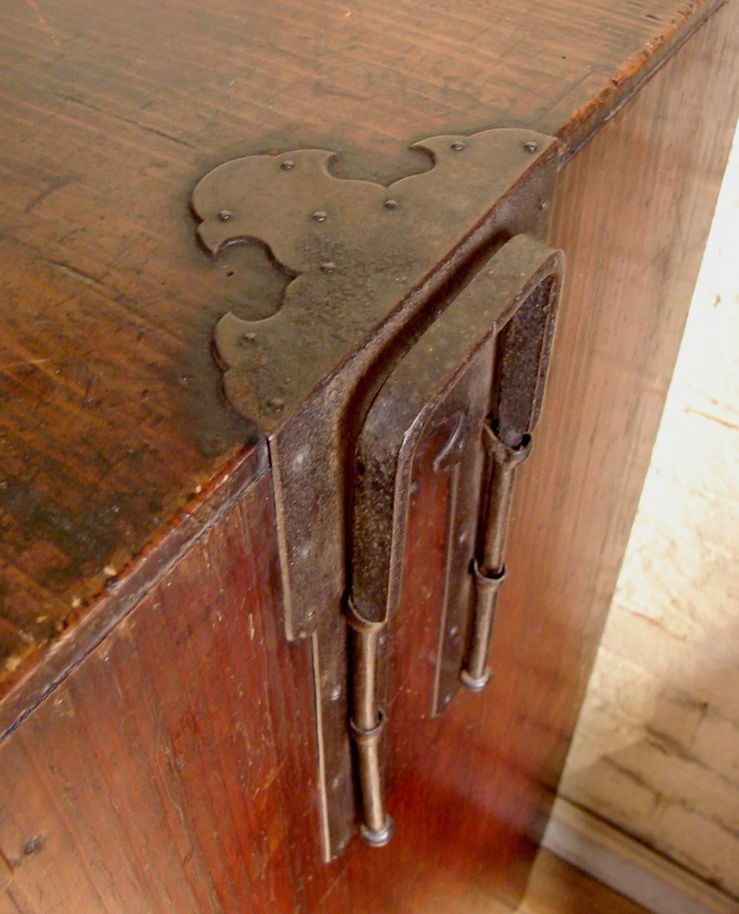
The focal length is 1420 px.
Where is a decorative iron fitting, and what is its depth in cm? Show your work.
Pixel: (373, 393)
Edges: (335, 853), (422, 141)
Size in pixels = sqrt((422 - 335)**2 + (853 - 141)**2) = 717 px
Real size ~ 25.0 cm
Distance from the camera = focal length * real size / size in pixels = 1420 * 25.0 / 717 = 49.5 cm
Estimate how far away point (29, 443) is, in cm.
43.6
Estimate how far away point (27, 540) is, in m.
0.42
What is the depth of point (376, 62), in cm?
58.2
